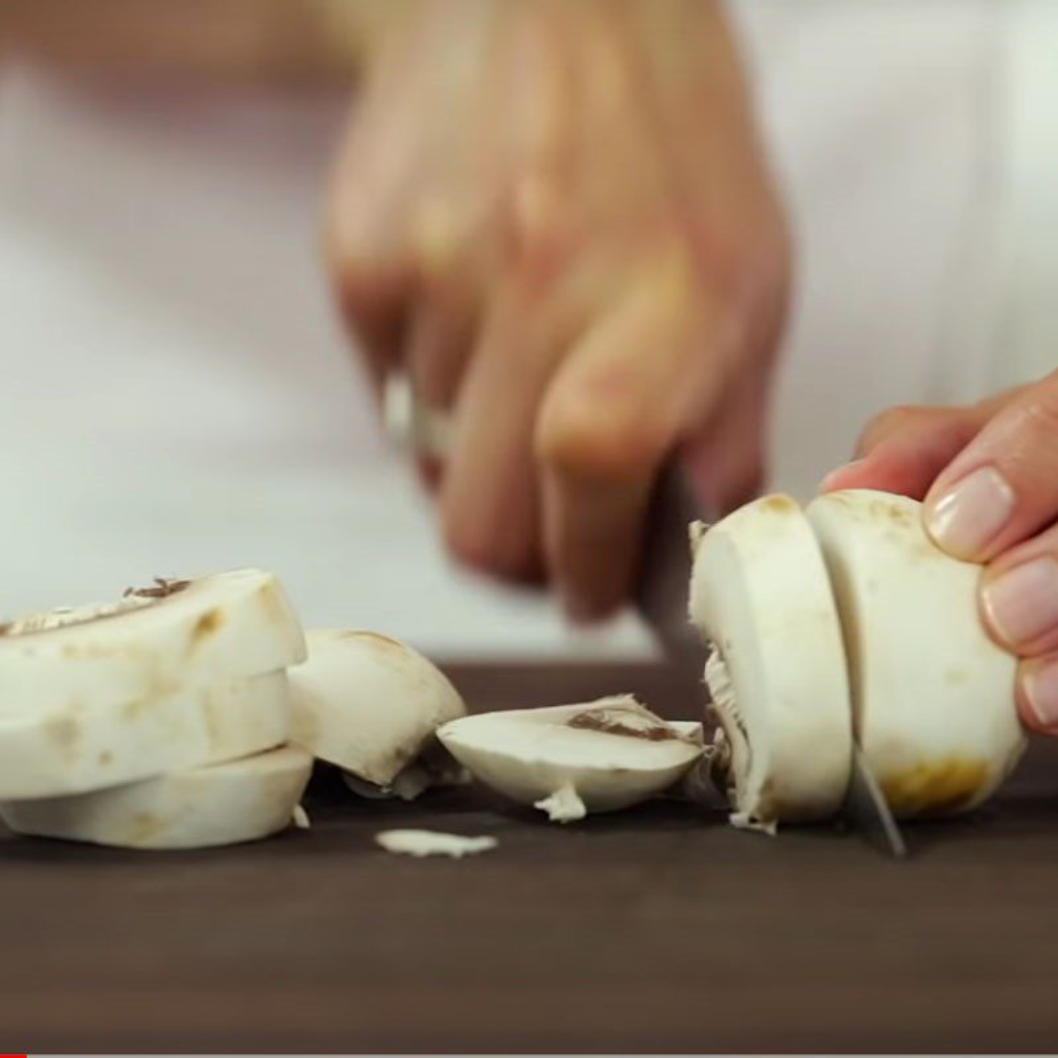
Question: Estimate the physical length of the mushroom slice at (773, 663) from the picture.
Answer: 4.2 cm

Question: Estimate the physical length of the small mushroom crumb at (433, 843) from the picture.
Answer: 1.6 cm

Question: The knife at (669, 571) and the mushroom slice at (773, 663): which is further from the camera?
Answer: the knife

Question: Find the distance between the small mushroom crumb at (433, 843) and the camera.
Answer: 38.1 cm

